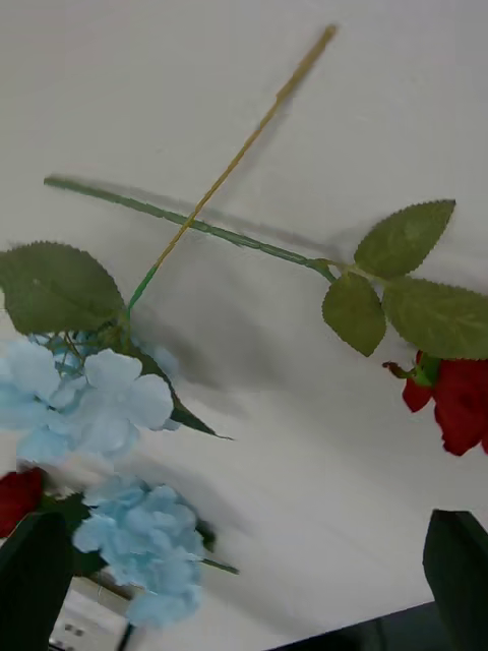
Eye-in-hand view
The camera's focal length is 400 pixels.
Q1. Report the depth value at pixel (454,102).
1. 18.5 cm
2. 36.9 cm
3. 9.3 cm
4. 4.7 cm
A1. 1

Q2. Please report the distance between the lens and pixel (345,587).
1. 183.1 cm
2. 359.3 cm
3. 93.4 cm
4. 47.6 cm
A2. 4

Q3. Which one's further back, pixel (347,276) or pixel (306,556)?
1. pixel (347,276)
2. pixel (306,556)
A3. 2

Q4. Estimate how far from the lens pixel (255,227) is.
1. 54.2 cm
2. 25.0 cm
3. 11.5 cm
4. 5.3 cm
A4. 2

